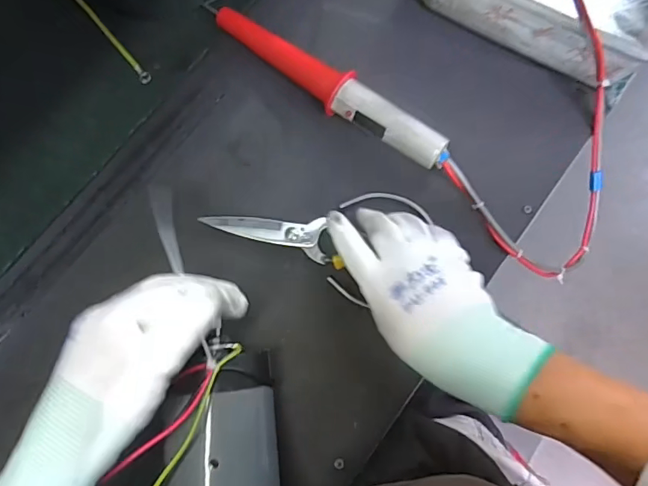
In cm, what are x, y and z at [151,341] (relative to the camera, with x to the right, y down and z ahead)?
(-10.0, 5.6, 26.4)

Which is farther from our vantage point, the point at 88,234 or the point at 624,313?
the point at 624,313

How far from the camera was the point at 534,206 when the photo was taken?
1.444 ft

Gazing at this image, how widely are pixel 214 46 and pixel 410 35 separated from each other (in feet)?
0.639

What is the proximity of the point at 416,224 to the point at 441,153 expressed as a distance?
0.074m

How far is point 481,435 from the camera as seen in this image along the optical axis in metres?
0.470

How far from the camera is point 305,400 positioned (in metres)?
0.402

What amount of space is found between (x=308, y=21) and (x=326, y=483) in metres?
0.424

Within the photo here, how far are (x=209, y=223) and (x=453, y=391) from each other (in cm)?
24.0

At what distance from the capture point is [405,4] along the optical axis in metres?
0.476

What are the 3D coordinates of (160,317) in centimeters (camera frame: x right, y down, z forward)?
(-9.8, 4.4, 27.3)

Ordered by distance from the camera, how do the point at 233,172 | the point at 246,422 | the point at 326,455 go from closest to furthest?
the point at 246,422 → the point at 326,455 → the point at 233,172

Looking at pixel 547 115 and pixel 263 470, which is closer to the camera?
pixel 263 470

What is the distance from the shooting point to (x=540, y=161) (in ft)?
1.486

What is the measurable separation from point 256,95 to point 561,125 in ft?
0.955

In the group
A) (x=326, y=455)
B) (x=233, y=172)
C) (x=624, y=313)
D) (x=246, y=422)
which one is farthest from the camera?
(x=624, y=313)

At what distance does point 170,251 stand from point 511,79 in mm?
364

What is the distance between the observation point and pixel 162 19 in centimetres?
46.4

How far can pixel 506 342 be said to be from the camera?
0.329m

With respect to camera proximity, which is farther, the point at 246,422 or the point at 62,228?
the point at 62,228

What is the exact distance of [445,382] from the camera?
0.332m

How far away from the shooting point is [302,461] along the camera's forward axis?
38.9cm

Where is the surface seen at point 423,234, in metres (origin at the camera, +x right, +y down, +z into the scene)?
(0.076, -0.007, 0.371)
